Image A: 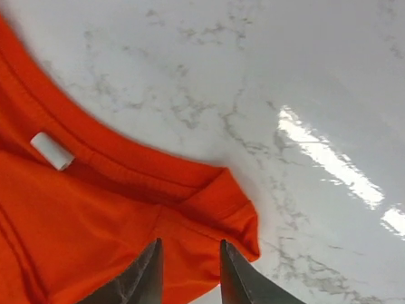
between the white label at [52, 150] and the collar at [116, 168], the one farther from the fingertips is the white label.
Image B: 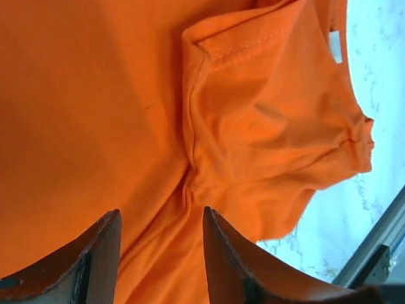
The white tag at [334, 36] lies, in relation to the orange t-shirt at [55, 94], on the right side of it in the image.
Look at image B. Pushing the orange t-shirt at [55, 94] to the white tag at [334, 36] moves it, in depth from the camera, farther
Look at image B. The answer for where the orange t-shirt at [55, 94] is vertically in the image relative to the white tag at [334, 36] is down.
